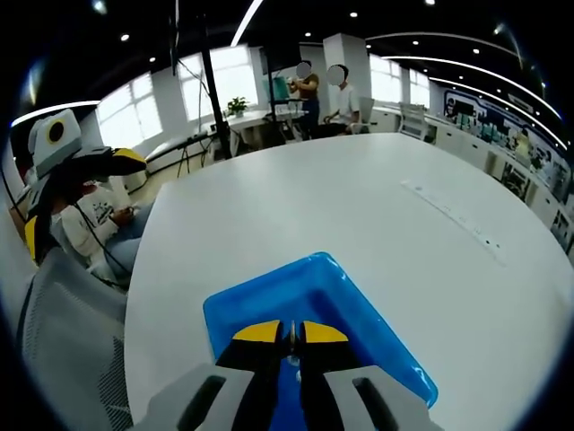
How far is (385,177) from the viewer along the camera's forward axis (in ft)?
1.30

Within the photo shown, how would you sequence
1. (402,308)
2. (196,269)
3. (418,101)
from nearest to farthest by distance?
(402,308)
(196,269)
(418,101)

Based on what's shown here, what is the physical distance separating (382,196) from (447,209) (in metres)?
0.15

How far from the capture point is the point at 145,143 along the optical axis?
293.3 centimetres

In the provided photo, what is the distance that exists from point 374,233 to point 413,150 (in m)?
0.56

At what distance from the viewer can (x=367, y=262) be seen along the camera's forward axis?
22.2 cm

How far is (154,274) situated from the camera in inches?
9.24

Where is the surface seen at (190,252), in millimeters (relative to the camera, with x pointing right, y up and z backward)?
(-154, -37, -266)

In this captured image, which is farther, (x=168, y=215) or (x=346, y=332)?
(x=168, y=215)

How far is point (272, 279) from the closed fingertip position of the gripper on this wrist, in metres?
0.04

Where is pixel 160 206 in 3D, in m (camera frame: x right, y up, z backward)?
(-0.334, 0.060, -0.410)

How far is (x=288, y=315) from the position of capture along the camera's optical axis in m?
0.18

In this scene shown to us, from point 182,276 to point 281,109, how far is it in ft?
7.77

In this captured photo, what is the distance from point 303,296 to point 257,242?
0.11 metres

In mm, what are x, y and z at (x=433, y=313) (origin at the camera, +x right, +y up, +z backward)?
(160, -94, -151)

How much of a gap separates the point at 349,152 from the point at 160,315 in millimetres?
615

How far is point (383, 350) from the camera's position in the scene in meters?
0.11

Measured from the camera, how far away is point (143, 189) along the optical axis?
276.1 centimetres

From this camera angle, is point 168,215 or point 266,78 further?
point 266,78

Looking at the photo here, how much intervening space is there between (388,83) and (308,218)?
549.2 centimetres

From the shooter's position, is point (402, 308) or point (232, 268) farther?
point (232, 268)

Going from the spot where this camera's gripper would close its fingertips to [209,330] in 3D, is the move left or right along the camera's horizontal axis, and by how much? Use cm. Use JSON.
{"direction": "left", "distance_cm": 6.6}

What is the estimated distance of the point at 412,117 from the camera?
1824 millimetres

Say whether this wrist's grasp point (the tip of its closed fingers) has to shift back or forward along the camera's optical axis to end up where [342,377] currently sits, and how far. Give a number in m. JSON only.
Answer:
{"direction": "back", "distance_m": 0.077}

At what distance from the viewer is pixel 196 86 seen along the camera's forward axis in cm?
274.8

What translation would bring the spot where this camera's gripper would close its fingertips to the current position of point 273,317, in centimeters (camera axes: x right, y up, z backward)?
(-2.0, -2.7, -5.1)

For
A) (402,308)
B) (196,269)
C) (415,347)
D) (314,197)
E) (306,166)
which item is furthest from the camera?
(306,166)
